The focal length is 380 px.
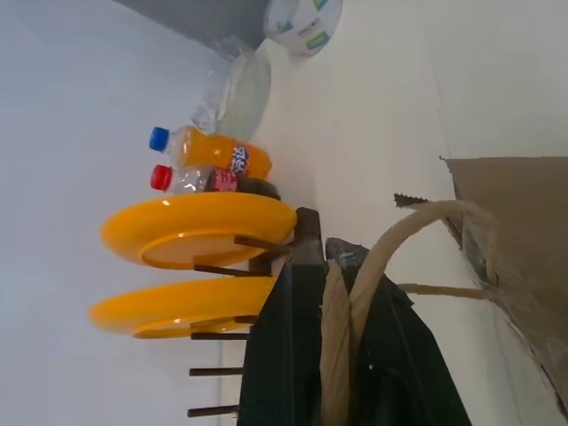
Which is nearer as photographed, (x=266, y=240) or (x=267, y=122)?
(x=266, y=240)

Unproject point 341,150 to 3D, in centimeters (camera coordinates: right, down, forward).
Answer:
(6.0, -6.6, 40.1)

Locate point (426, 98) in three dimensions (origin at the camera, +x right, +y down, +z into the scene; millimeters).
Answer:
(121, -98, 321)

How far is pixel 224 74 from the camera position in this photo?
0.64 meters

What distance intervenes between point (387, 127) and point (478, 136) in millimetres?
95

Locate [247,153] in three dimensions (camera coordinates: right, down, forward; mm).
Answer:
(-47, -76, 490)

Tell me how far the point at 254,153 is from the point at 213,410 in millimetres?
303

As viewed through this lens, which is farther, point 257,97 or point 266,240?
point 257,97

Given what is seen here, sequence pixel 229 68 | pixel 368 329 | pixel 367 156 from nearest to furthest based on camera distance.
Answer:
pixel 368 329
pixel 367 156
pixel 229 68

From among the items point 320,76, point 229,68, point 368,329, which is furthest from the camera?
point 229,68

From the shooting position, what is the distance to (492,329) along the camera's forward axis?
9.34 inches

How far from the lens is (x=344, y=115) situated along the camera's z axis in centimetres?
40.8

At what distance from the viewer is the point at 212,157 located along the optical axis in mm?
461

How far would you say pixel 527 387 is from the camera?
21.4 cm

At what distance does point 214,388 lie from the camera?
0.52m

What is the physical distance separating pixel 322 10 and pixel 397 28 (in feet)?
0.37

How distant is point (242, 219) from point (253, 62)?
0.32 meters

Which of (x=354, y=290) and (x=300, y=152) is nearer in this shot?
(x=354, y=290)

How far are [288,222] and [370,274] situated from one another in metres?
0.30

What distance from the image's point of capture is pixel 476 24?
0.965 ft

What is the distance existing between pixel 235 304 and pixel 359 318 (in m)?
0.24

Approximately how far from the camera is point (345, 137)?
39.9 centimetres

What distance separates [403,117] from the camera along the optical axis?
0.34 metres
